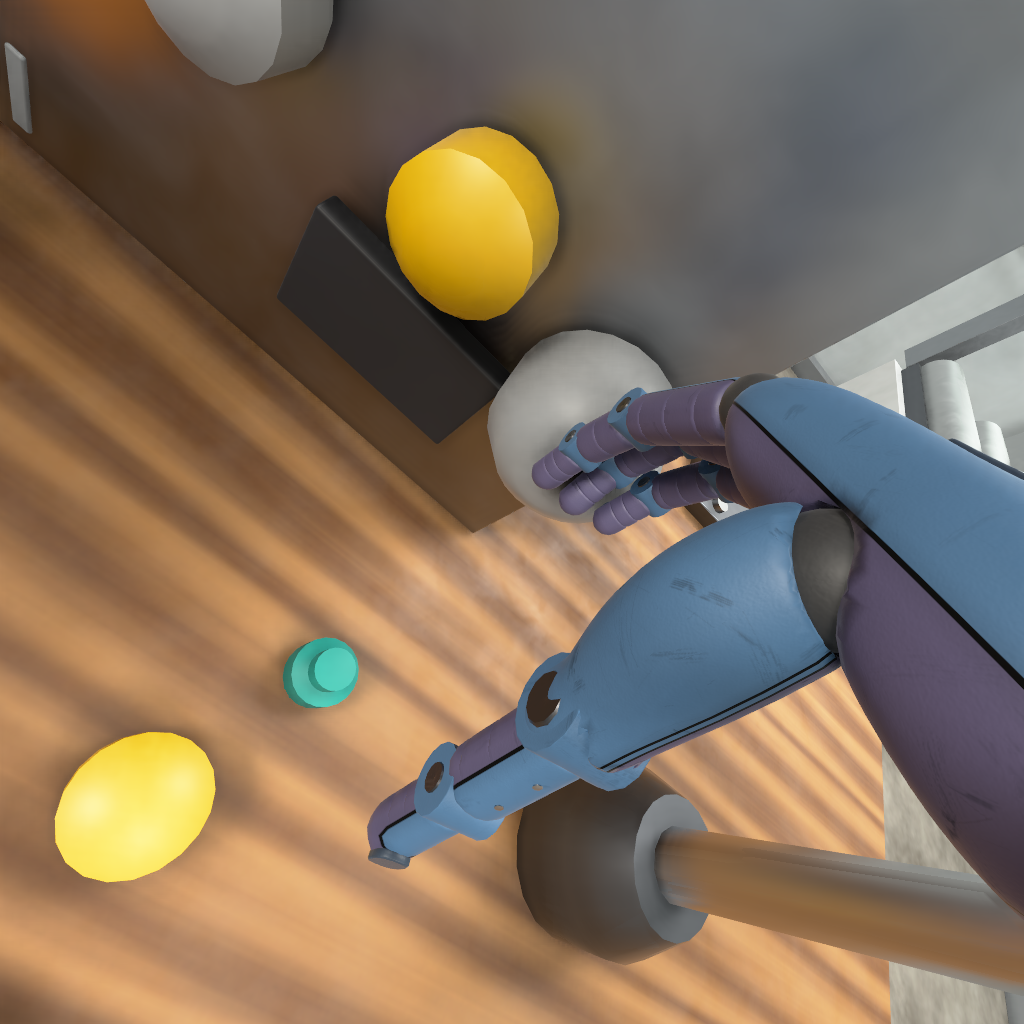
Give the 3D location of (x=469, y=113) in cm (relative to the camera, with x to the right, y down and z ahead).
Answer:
(-1.7, -16.4, 22.0)

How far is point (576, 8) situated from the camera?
184 mm

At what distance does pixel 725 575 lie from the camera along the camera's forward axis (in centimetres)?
8.2

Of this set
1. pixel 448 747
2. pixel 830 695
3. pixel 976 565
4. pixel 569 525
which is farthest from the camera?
pixel 830 695

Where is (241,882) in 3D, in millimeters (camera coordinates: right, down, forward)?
(-140, 192, 278)

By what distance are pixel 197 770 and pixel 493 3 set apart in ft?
1.125

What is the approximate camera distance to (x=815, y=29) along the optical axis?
16.5 centimetres

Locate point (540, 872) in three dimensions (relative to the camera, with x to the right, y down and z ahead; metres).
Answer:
(0.019, 0.237, 0.351)

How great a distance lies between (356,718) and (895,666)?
329mm

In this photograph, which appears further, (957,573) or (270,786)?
(270,786)

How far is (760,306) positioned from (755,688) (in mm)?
198

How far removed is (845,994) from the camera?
536mm

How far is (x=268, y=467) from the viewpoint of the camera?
13.97 inches

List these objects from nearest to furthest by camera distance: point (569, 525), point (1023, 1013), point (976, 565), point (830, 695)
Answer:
point (976, 565) → point (569, 525) → point (830, 695) → point (1023, 1013)

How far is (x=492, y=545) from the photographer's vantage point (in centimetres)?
44.7

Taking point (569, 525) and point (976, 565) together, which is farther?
point (569, 525)

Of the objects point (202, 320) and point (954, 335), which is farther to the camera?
point (954, 335)

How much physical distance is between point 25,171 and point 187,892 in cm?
41.9

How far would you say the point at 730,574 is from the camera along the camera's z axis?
0.082 meters

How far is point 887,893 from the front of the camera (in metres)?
0.237

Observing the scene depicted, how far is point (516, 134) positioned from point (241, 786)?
0.345m

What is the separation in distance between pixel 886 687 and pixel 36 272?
1.423 feet

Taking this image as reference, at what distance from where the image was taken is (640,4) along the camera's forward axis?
6.96 inches
